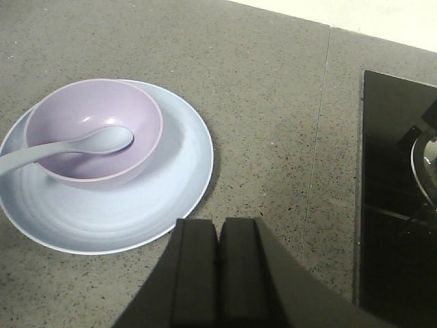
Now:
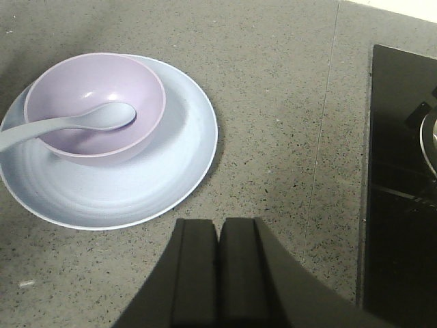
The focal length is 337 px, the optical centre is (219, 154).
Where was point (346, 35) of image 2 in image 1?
[338, 61]
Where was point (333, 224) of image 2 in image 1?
[328, 247]
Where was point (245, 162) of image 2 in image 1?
[240, 185]
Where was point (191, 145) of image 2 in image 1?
[187, 169]
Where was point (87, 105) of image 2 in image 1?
[85, 129]
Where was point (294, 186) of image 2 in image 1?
[289, 209]
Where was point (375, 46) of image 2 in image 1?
[365, 71]
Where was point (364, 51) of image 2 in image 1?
[355, 76]
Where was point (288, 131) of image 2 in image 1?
[282, 154]
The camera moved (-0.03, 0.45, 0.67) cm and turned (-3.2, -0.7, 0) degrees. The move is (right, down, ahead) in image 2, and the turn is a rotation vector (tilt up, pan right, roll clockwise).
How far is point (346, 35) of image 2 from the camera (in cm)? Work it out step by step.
Same point in image 1: (338, 61)
Lens distortion: small
With the camera's turn undone = (338, 61) rotated by (3.2, 0.7, 0) degrees = (345, 40)
Parallax in y = 40 - 35 = 5 px, too small to triangulate
Estimated depth ≈ 53.1 cm
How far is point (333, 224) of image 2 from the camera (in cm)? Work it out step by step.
Same point in image 1: (328, 247)
Lens distortion: small
With the camera's turn undone = (328, 247) rotated by (3.2, 0.7, 0) degrees = (331, 227)
Parallax in y = 227 - 224 = 3 px, too small to triangulate
Estimated depth ≈ 35.8 cm
